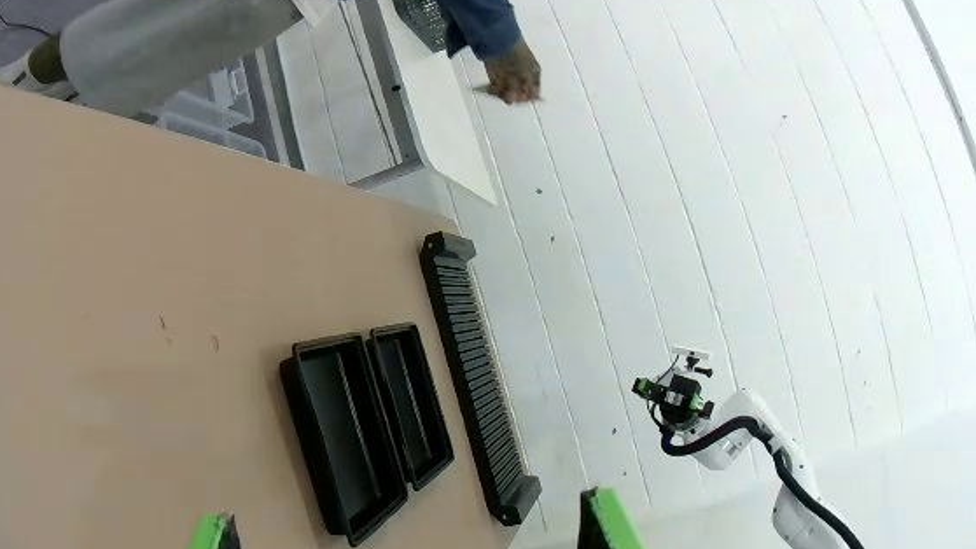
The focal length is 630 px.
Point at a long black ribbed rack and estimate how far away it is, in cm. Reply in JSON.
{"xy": [513, 490], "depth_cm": 104.0}
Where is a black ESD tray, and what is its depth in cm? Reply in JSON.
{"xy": [327, 376], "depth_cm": 63.3}
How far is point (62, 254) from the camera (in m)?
0.363
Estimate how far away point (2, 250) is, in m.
0.318
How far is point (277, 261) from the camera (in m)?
0.608
